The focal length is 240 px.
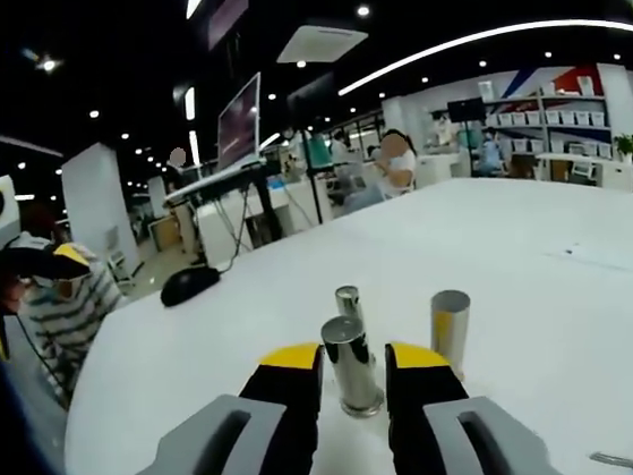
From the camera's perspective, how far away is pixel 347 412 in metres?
0.114

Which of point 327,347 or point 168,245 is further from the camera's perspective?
point 168,245

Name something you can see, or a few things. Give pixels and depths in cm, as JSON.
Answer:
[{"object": "slim pin", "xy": [348, 302], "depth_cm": 12.9}, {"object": "thick pin", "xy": [450, 325], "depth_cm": 9.0}]

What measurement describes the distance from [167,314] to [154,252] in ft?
17.358

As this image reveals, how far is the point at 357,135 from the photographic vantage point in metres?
5.612

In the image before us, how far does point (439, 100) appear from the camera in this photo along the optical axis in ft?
14.925

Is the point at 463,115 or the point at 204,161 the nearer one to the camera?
the point at 463,115

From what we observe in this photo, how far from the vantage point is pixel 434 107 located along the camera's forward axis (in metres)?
4.718

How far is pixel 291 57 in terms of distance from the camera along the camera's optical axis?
2648 mm

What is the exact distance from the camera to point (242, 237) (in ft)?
6.326

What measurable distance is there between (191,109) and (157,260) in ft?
9.468

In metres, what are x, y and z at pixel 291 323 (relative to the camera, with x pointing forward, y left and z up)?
(0.219, 0.025, -0.082)

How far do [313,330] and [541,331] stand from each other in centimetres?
19.2

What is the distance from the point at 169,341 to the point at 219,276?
15.7 centimetres

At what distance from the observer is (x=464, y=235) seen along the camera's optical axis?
1.010 feet

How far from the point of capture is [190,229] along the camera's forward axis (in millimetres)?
3288

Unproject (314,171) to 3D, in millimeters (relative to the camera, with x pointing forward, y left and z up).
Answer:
(1807, 24, 506)

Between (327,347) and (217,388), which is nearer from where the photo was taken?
(327,347)
